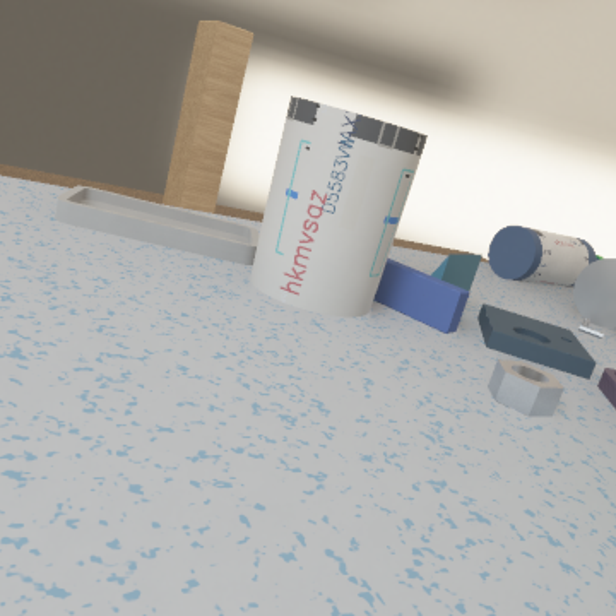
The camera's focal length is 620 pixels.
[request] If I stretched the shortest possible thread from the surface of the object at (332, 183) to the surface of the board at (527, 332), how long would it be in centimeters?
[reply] 8.2
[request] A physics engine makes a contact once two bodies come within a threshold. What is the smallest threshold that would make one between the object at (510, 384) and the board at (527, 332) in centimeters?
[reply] 6.9
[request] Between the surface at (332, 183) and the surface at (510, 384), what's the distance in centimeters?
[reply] 15.2
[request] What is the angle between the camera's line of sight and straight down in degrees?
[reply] 74
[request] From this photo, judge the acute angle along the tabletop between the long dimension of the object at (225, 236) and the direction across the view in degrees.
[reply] 7
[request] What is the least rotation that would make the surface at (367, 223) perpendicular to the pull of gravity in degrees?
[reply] 88
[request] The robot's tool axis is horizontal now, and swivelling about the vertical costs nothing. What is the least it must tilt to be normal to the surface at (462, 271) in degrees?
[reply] 0
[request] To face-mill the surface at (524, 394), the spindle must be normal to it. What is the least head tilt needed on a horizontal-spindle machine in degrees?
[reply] 0
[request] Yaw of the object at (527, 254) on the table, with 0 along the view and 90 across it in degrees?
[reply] 51
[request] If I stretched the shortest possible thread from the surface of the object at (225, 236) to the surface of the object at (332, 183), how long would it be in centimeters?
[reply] 1.4
